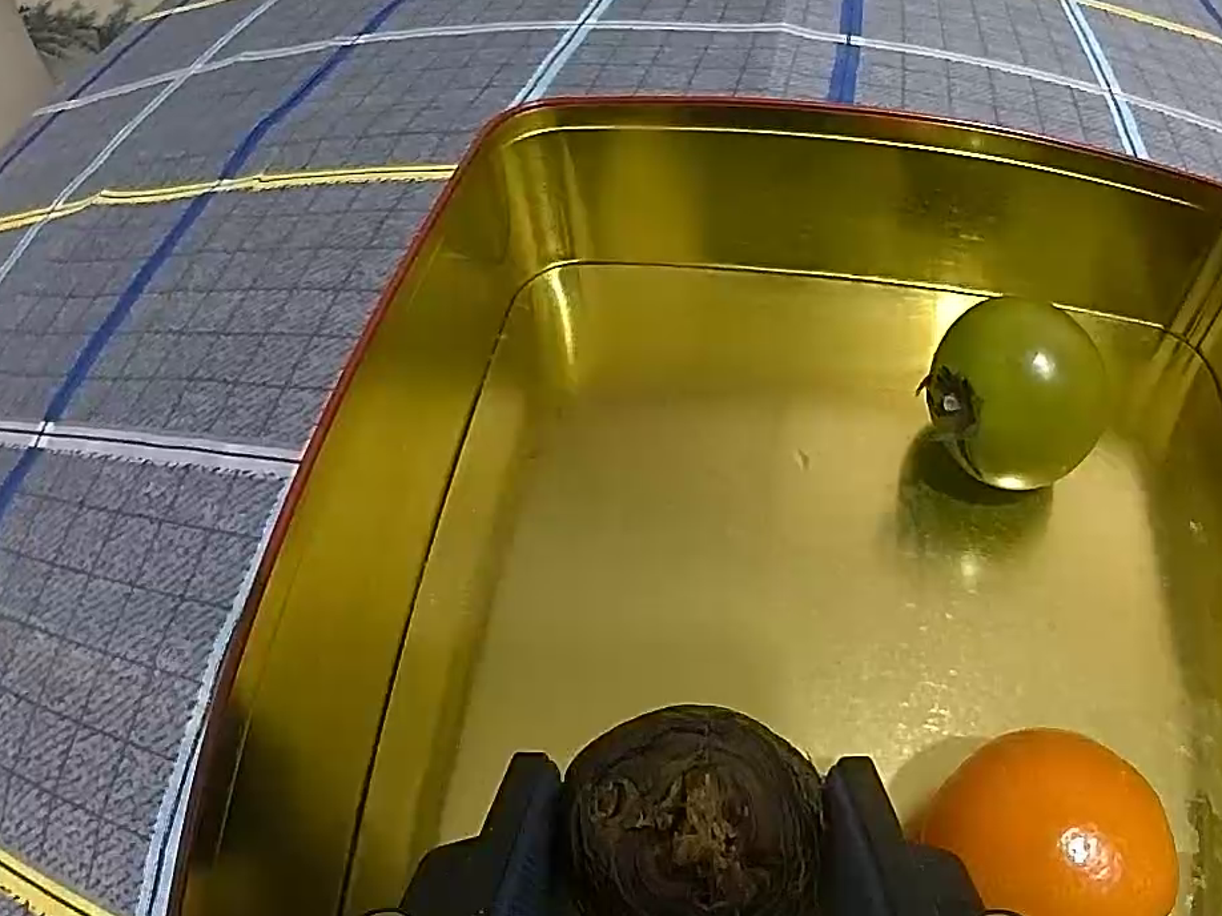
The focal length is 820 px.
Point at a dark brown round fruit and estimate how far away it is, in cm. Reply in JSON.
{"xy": [695, 839], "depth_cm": 9.9}
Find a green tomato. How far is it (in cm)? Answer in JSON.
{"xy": [1018, 392], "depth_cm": 13.4}
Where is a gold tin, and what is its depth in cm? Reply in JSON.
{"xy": [817, 193], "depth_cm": 16.4}
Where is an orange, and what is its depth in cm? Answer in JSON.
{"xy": [1052, 846], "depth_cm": 9.5}
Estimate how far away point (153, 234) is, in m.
0.221
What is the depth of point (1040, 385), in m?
0.133
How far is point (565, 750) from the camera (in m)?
0.136
